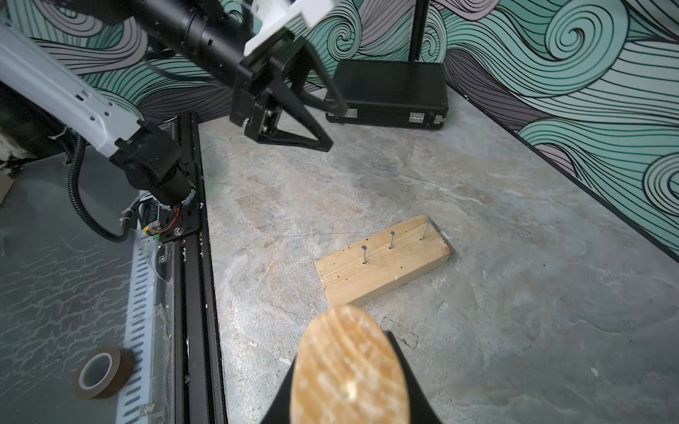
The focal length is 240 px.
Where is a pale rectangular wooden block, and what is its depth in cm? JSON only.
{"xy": [354, 283], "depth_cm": 35.5}
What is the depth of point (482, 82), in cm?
66.2
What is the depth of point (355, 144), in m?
0.592
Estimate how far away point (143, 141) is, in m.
0.382
